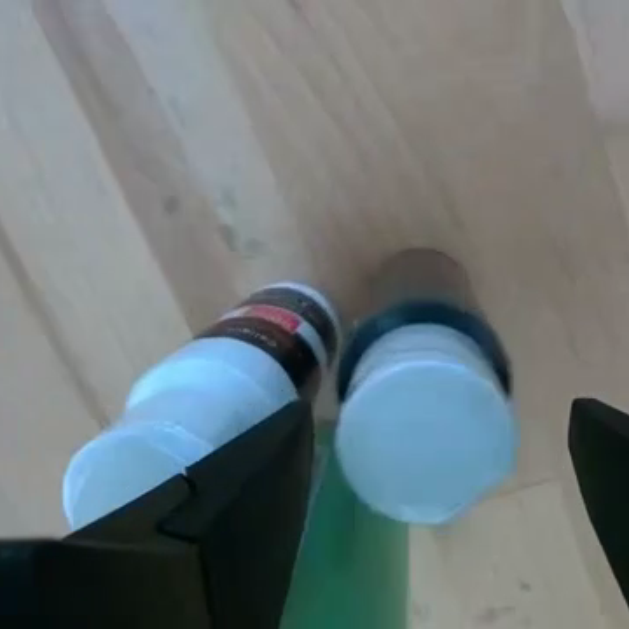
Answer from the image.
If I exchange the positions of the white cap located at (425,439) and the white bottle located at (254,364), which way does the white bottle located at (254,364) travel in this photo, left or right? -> right
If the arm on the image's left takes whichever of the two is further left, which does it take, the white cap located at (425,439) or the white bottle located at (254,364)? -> the white bottle
